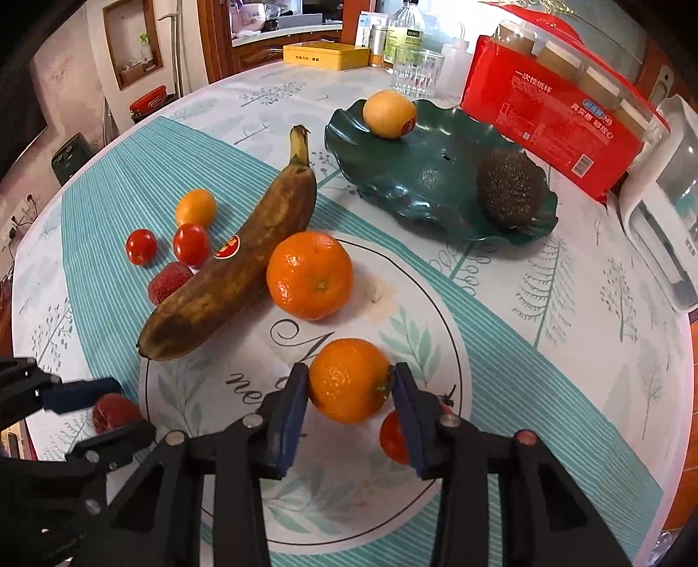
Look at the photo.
Prompt: hey which is further back, the banana at [244, 262] or pixel [512, 261]
Format: JSON
Response: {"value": "pixel [512, 261]"}

Prompt: Would pixel [281, 462] be more than 3.9 centimetres from the camera in this shot? Format: JSON
Response: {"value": true}

Prompt: Give the depth of pixel [128, 229] relative to the camera. (Unit: cm) Format: JSON
Response: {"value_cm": 17.9}

Prompt: In this picture, how far from the camera is pixel [510, 108], in cm? Format: JSON
Response: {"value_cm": 26.1}

Prompt: I want to know how far pixel [449, 359] is from the camera. (Unit: cm) Format: JSON
Response: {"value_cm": 14.9}

Prompt: What's the spatial distance between pixel [449, 359] and the banana at [244, 262], in cm? Format: JSON
Response: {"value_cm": 12.8}

Prompt: Is pixel [242, 448] farther from the camera than pixel [453, 354], or is it the other way around? Format: JSON
Response: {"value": "pixel [453, 354]"}

Prompt: Judging from the image, how far is pixel [242, 448] from pixel [510, 108], in cm? Format: JSON
Response: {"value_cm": 46.3}

